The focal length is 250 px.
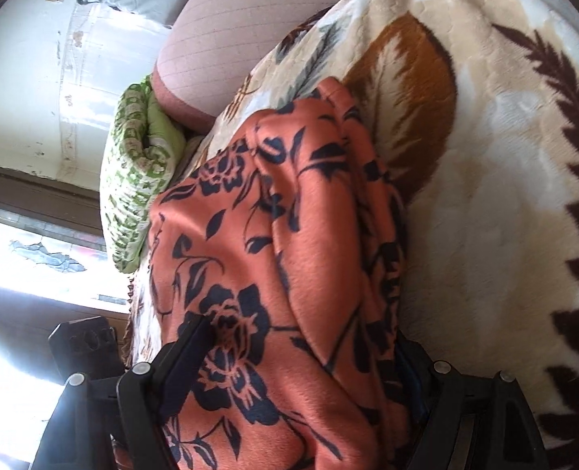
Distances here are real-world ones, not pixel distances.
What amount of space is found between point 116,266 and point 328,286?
818 mm

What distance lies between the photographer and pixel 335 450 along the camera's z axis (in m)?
0.06

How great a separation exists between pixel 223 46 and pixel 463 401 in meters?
0.50

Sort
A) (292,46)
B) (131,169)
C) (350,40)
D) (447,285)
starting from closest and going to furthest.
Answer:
1. (447,285)
2. (350,40)
3. (292,46)
4. (131,169)

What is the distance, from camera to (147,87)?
54.7cm

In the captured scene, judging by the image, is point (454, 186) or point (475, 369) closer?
point (475, 369)

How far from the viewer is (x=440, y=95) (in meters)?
0.10

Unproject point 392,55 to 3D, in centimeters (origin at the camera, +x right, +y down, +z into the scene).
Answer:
(7.2, -12.7, 13.1)

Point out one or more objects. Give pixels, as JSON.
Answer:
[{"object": "window", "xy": [18, 287]}]

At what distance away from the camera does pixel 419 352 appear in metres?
0.08

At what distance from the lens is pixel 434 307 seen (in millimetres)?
90

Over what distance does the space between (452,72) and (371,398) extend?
6.51 inches

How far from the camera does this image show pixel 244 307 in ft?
0.32

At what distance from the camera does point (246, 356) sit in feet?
0.29

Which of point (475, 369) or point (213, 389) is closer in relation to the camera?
point (475, 369)

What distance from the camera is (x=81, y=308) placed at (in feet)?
2.70

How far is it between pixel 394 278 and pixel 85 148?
1335mm

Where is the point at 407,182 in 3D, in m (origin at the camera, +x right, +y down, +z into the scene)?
(0.060, -0.028, 0.116)
